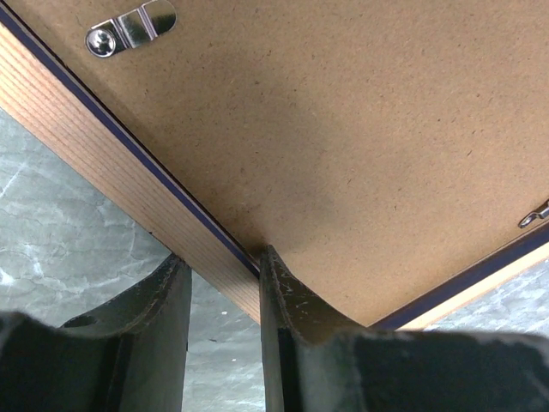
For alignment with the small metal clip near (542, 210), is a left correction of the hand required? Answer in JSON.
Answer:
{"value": false}
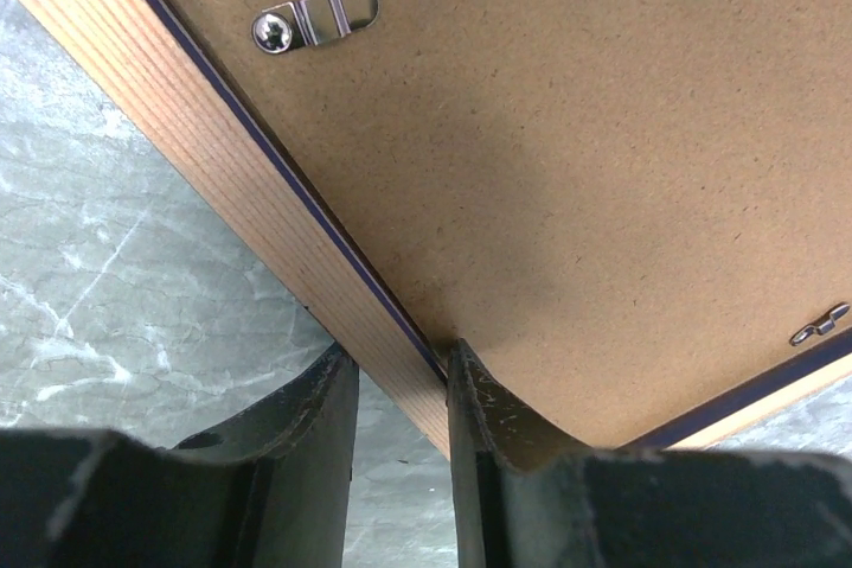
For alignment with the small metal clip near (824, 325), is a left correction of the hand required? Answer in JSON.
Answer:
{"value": false}
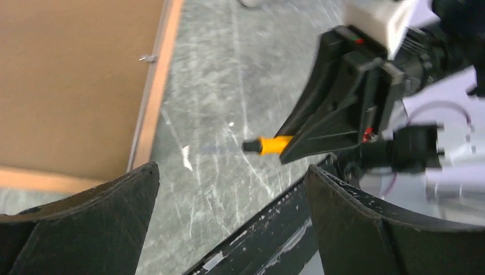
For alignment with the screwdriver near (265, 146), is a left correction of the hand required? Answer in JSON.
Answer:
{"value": false}
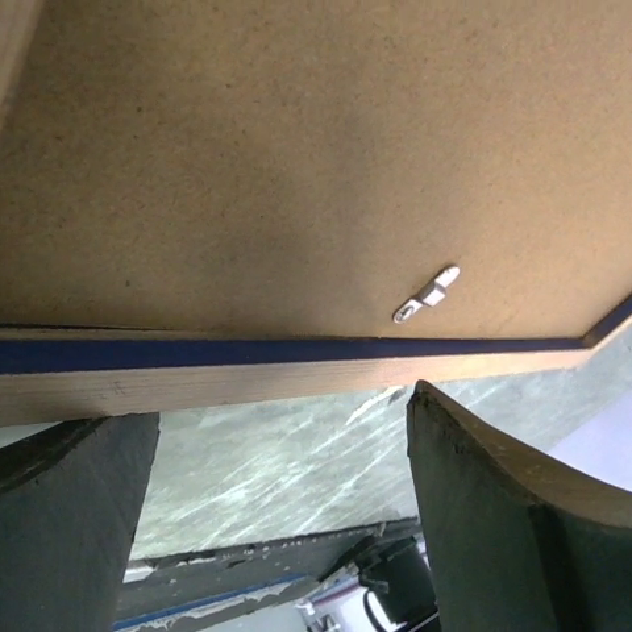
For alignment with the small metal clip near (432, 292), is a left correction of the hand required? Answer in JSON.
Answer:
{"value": false}
